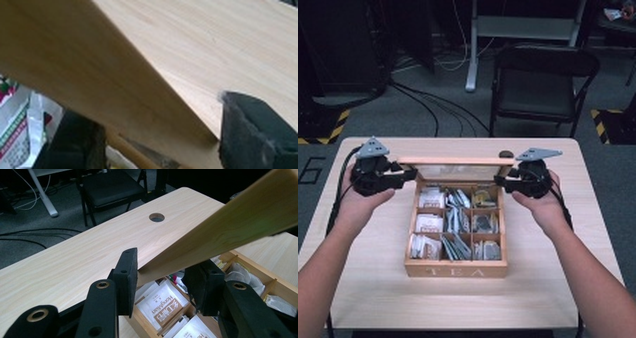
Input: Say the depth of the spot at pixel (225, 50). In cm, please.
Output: Approximately 35.5 cm
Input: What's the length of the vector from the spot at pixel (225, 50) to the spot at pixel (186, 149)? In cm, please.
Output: Approximately 26.8 cm
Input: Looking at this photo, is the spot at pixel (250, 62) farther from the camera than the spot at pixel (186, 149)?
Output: Yes
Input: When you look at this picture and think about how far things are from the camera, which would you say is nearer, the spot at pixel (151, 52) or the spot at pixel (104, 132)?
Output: The spot at pixel (104, 132)
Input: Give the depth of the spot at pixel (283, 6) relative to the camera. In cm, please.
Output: Approximately 40.1 cm
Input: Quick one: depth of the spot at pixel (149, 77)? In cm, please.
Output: Approximately 7.3 cm
